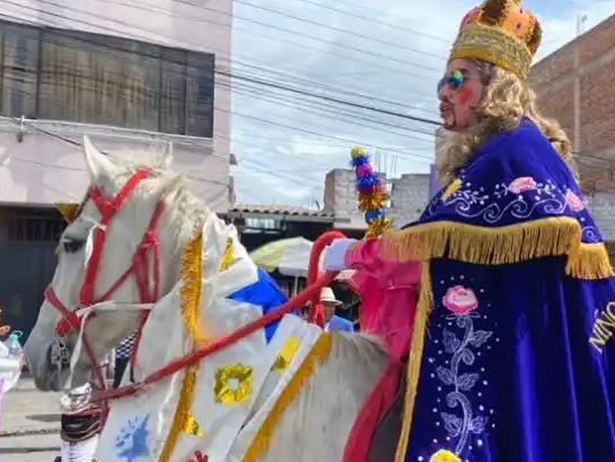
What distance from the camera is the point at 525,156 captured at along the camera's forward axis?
1.97m

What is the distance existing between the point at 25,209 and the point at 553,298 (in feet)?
47.0

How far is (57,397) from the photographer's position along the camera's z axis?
12.1 metres

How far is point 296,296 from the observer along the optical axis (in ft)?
7.95

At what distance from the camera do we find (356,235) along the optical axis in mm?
17206

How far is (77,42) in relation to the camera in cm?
1431

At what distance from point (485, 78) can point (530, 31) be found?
0.28 metres

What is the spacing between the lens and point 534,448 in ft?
6.23

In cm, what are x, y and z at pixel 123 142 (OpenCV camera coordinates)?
(-372, -179, 1451)

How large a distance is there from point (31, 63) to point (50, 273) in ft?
13.5

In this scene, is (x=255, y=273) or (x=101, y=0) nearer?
(x=255, y=273)

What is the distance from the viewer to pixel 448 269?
6.46 ft

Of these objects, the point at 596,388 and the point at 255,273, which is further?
the point at 255,273

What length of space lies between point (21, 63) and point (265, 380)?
13.4 meters

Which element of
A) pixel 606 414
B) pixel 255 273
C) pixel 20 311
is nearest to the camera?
pixel 606 414

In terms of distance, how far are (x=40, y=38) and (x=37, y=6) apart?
0.63 m

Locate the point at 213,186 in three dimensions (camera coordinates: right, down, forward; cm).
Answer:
(-200, -96, 1522)

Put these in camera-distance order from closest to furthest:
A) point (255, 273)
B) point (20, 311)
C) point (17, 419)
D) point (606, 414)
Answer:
point (606, 414) → point (255, 273) → point (17, 419) → point (20, 311)

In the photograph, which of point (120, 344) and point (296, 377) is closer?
point (296, 377)

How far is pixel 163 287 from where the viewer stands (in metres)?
2.66

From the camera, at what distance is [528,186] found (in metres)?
1.92

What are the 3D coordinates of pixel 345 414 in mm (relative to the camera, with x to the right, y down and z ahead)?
(121, 585, 2219)

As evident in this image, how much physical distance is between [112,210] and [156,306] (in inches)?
16.2
